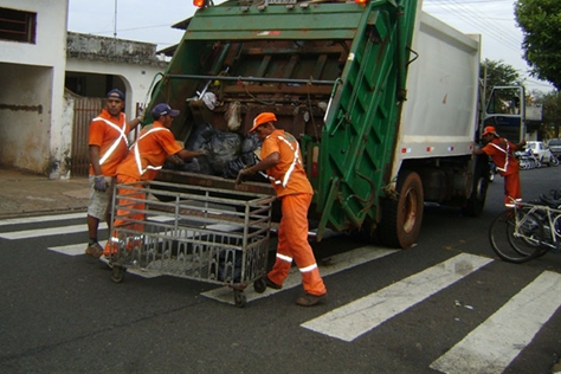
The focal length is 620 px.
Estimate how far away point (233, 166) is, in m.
5.977
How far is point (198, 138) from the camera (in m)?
6.535
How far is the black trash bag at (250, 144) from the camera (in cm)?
612.1
